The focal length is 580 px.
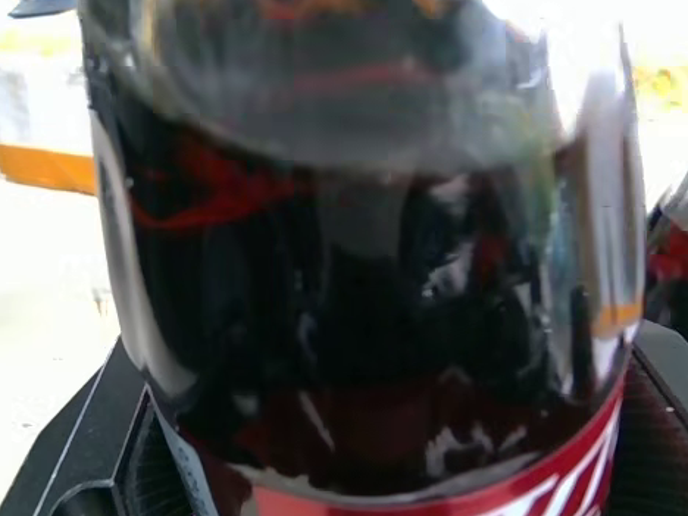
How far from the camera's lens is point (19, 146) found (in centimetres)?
40.4

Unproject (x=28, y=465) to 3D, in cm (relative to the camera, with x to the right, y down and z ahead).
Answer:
(-3.2, 2.1, 5.6)

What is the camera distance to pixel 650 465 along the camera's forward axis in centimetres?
6.6

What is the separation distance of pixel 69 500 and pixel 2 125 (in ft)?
1.413

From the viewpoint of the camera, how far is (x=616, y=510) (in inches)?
2.76

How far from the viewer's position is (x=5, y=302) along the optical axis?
307 millimetres

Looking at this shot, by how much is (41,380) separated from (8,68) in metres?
0.239

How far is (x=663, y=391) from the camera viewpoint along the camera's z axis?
6.6 cm

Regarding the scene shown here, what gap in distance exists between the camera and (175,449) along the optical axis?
0.060 meters

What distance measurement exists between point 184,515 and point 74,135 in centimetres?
37.5

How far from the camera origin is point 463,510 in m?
0.054

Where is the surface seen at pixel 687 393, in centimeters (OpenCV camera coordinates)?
(3.7, 1.5, 6.6)

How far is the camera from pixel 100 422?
0.060 metres

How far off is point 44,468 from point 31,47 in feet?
1.355

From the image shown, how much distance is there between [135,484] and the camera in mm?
58

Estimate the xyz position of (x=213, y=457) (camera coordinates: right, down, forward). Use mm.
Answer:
(-13, 20, 57)

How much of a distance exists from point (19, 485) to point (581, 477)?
5.6 cm
